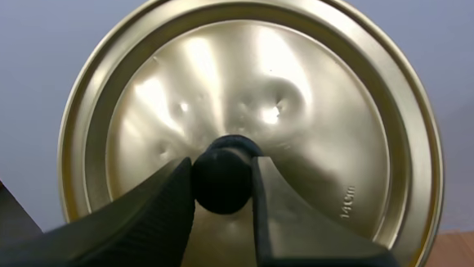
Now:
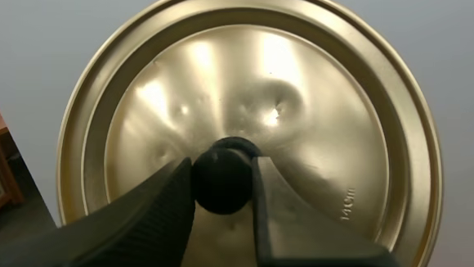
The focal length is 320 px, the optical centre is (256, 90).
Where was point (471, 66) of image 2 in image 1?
[455, 7]
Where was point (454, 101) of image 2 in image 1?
[438, 46]
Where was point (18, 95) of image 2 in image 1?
out of view
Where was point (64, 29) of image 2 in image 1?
out of view
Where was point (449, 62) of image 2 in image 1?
[433, 4]
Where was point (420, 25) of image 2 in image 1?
out of view
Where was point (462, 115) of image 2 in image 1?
[446, 60]
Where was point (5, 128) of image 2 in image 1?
out of view
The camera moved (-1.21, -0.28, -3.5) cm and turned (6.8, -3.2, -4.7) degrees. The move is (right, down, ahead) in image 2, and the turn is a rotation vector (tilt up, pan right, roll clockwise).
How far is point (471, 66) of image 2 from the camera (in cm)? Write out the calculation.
Same point in image 1: (455, 7)
Lens distortion: small
Without the rotation = (455, 7) rotated by (-6.8, 3.2, 4.7) degrees = (481, 62)
Parallax in x = 481 - 471 = 10 px
Pixels from centre = 481 - 256 = 225 px
Depth = (focal length · move right - pixels from centre · move ahead) / parallax = (320 · (-1.21) - 225 · (-3.5)) / 10 = (-387.2 - (-787.5)) / 10 = 400.3 / 10 = 40.0 cm
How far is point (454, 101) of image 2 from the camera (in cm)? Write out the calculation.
Same point in image 1: (438, 46)
Lens distortion: small
Without the rotation = (438, 46) rotated by (-6.8, 3.2, 4.7) degrees = (463, 100)
Parallax in x = 463 - 454 = 9 px, too small to triangulate
Depth ≈ 40.9 cm
